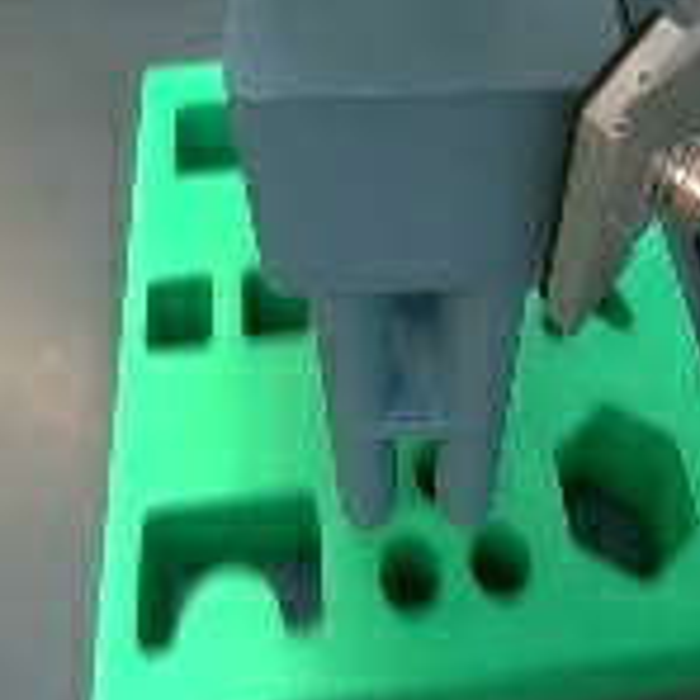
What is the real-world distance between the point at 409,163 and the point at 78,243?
0.302 meters

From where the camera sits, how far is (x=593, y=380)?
0.285m

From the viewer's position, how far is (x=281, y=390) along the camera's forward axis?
28.7 centimetres

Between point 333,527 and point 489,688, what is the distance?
67mm

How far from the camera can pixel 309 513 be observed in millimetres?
279

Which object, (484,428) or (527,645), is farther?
(527,645)

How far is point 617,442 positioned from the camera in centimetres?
29.2

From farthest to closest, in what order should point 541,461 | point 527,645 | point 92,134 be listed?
point 92,134, point 541,461, point 527,645

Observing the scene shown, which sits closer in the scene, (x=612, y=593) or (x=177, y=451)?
(x=612, y=593)

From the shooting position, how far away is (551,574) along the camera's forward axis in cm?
25.5

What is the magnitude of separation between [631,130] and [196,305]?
0.810ft

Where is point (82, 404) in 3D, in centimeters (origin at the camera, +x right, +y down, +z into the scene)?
(-12.1, 1.8, 34.5)

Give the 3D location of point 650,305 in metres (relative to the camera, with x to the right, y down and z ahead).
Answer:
(0.125, -0.014, 0.299)

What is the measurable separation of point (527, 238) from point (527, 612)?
0.147 meters

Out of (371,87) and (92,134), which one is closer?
(371,87)

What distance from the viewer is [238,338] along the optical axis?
0.297 metres

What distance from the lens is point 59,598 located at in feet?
1.013

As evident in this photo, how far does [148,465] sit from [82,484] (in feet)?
0.226

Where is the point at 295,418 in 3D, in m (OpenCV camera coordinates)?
(-0.020, 0.019, 0.283)

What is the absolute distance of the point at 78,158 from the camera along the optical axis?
1.338 ft

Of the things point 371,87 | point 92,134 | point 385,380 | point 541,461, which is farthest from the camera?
point 92,134

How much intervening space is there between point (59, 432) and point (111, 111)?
0.153 m

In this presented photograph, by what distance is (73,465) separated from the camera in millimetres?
333
